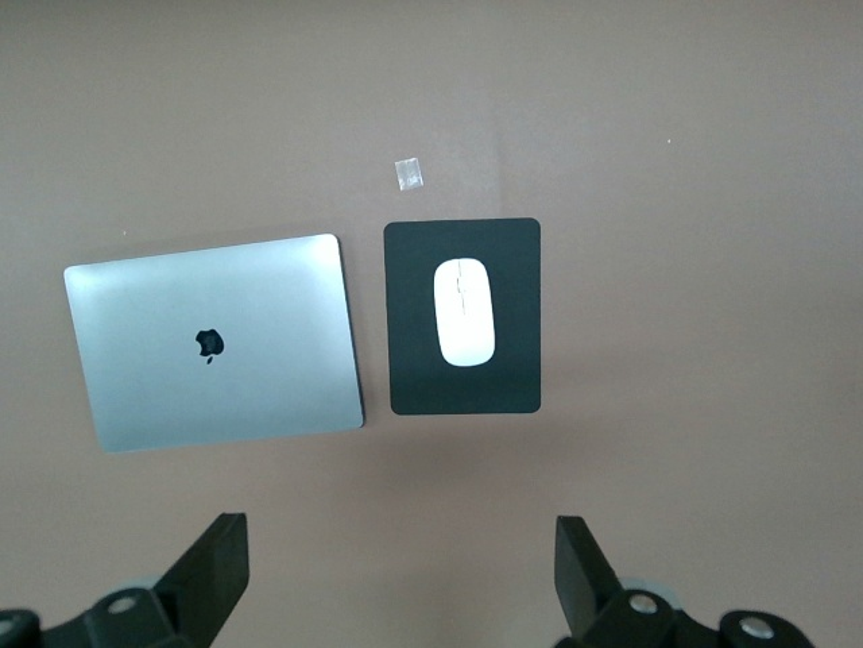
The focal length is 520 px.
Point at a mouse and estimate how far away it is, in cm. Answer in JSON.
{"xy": [463, 290], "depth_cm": 54.8}
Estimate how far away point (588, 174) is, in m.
0.530
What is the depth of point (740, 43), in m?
0.507
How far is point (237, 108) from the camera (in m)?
0.535
